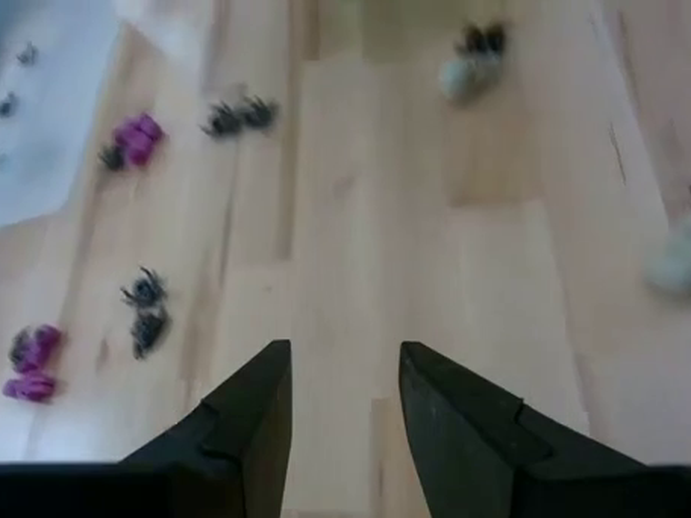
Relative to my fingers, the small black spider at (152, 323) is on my left.
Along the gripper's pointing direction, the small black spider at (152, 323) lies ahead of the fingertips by 17.0cm.
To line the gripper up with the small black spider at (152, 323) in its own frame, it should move 10.1cm left and 7.1cm down.
